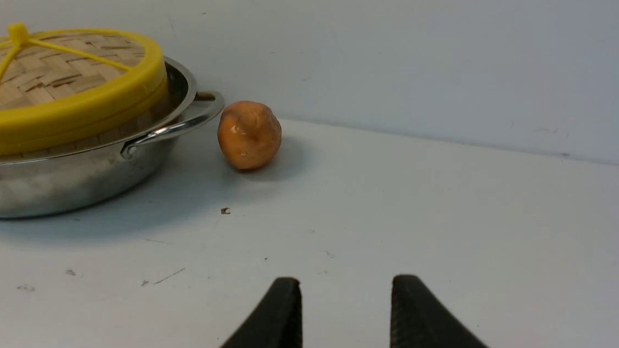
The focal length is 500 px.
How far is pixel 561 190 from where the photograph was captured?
0.48 metres

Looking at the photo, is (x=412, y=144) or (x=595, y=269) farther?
(x=412, y=144)

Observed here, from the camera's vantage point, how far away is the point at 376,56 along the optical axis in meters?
0.54

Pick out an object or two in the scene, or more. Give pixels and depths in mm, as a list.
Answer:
- lid (57, 114): 363 mm

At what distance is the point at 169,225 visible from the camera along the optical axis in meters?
0.40

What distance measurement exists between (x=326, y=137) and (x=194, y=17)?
20.2 centimetres

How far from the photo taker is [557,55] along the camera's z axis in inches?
19.19

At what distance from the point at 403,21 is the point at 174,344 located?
0.38 metres

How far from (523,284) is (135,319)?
269 mm

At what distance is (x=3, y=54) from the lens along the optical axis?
44.8cm

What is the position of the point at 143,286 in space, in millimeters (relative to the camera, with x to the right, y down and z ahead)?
(-112, 76, 343)

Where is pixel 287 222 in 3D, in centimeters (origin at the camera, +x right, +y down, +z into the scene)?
(-1.8, 4.0, 41.4)

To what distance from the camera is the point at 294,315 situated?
99 millimetres

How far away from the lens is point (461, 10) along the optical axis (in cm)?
49.2

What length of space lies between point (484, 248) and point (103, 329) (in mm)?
280

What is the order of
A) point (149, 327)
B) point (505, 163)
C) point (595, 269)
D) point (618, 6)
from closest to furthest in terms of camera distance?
1. point (149, 327)
2. point (595, 269)
3. point (618, 6)
4. point (505, 163)

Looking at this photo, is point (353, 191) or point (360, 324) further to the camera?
point (353, 191)

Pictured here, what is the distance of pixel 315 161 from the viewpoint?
50.6 cm
